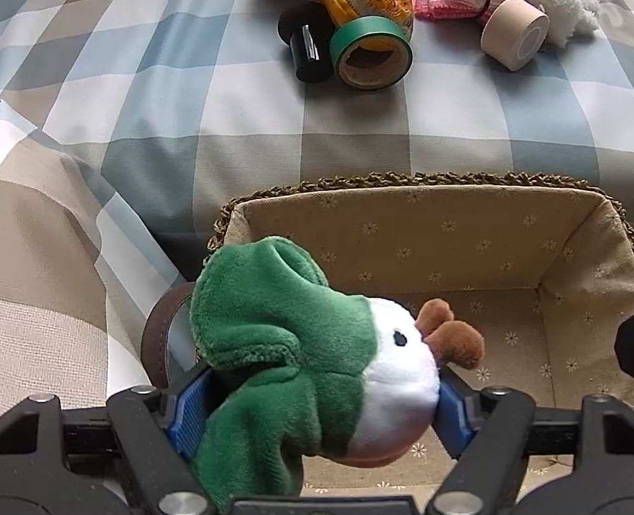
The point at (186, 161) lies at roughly 27 centimetres from the camera.
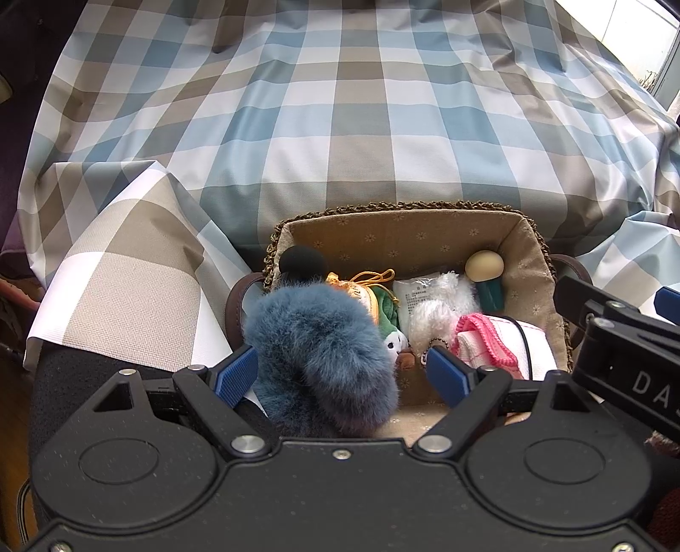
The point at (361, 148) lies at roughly 30 centimetres from the camera.
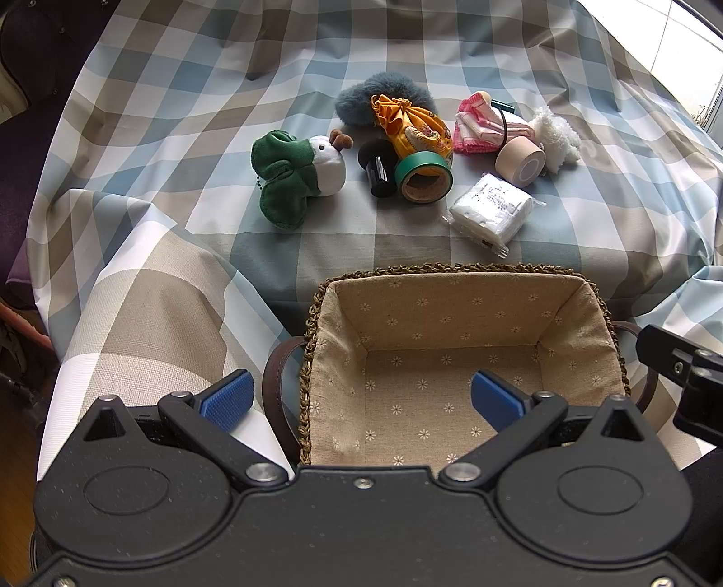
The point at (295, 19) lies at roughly 44 centimetres from the camera.
